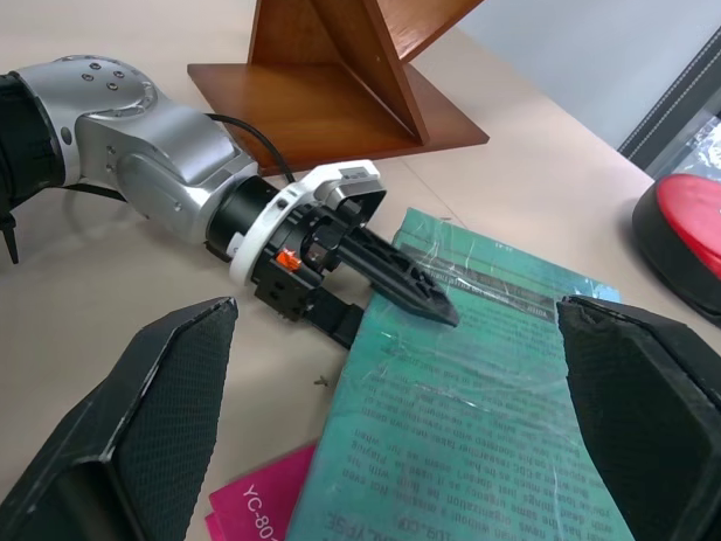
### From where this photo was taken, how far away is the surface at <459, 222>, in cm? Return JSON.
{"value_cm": 40.3}

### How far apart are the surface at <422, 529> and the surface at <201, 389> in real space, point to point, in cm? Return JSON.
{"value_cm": 15.1}

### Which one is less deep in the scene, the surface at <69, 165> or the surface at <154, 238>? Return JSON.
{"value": "surface at <69, 165>"}

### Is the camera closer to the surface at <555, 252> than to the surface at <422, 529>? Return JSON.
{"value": false}

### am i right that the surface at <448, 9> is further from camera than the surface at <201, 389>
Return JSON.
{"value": true}

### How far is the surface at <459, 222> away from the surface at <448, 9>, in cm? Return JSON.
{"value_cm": 18.2}

